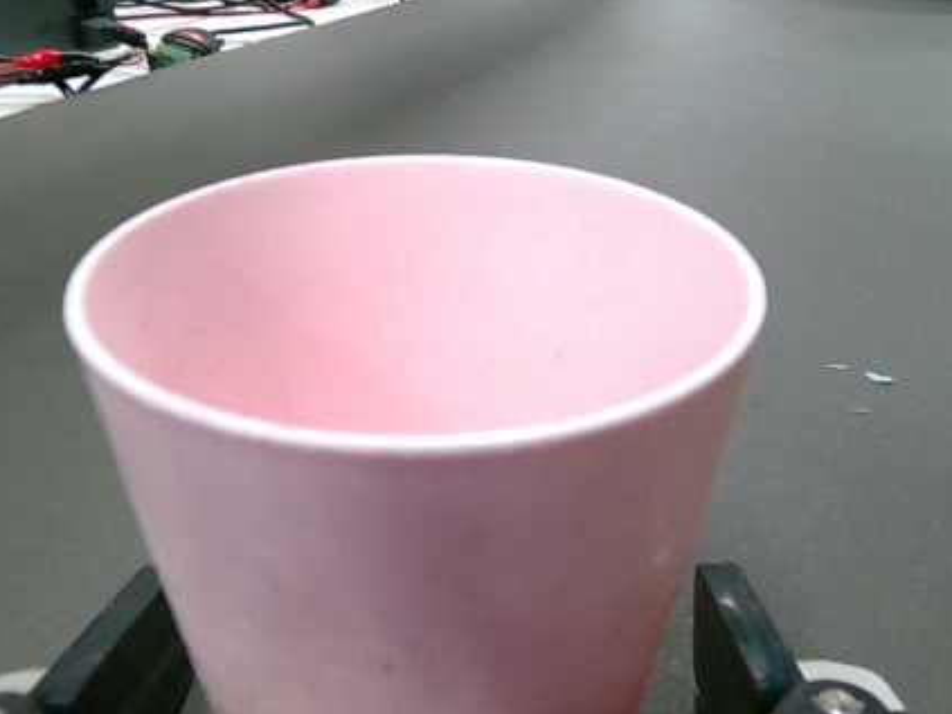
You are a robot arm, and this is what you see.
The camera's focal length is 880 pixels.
Right now, the pink cup is five centimetres from the gripper tips.
